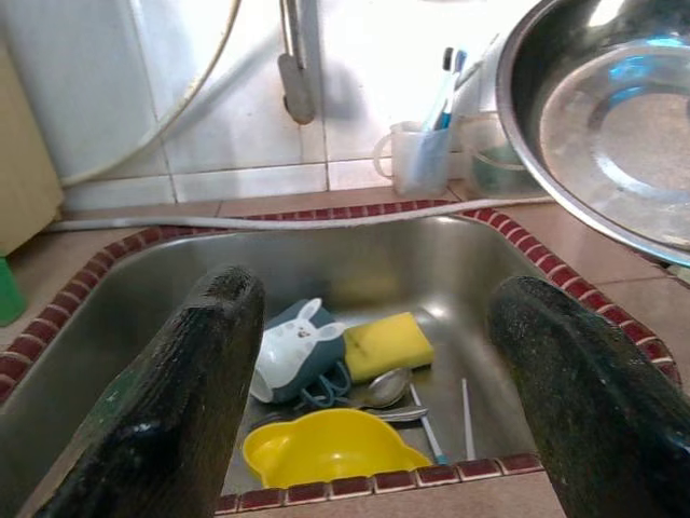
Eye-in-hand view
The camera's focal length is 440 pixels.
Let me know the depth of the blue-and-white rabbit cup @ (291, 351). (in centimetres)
42.9
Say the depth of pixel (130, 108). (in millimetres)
485
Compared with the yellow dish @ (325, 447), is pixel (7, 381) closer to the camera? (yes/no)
Yes
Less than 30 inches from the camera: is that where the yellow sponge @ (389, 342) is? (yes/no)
Yes
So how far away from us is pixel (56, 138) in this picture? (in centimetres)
48.7
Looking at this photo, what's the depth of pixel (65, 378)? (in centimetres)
31.8
